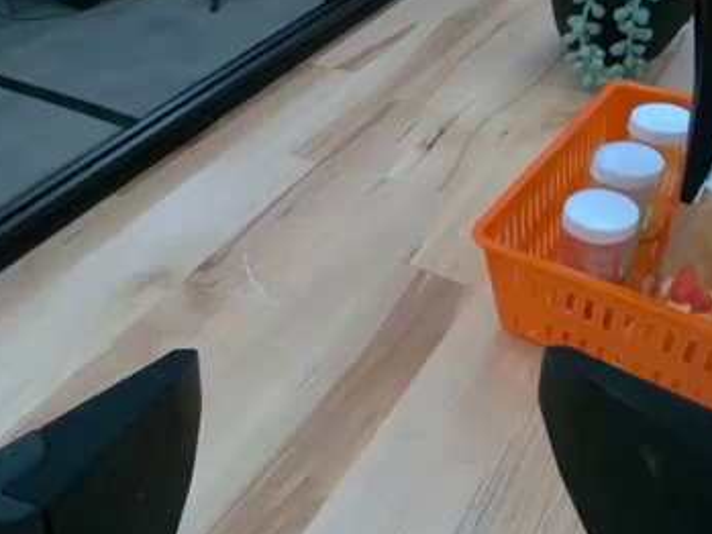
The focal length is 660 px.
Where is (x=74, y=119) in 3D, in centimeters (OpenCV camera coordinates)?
(-102.8, -53.9, 234.0)

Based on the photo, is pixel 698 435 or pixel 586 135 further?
pixel 586 135

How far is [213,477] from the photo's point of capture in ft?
0.813

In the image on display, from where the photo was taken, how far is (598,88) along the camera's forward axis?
1.481 ft

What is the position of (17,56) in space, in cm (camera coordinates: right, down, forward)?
(-150.4, -93.7, 282.2)

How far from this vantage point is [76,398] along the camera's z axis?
11.00 inches

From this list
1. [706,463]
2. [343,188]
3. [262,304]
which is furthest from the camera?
[343,188]

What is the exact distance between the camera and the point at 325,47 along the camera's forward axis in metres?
0.541

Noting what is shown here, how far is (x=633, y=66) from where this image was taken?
0.441 m

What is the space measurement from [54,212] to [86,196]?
0.022 metres

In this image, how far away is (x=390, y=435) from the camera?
258mm

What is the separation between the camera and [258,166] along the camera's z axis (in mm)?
412

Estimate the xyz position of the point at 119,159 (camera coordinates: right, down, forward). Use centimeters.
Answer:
(-14.7, -6.6, 39.9)

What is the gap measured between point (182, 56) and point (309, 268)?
258.1 centimetres

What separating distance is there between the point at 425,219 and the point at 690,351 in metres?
0.161

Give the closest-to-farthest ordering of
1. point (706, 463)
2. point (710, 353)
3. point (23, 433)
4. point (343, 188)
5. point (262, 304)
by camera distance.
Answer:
point (706, 463)
point (710, 353)
point (23, 433)
point (262, 304)
point (343, 188)

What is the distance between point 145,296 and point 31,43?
3.108 meters

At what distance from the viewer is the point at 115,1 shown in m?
3.247

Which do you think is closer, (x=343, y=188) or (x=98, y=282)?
(x=98, y=282)

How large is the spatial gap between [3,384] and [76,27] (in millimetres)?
3200

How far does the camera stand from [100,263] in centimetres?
34.7

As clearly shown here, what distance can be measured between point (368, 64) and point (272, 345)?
0.958ft
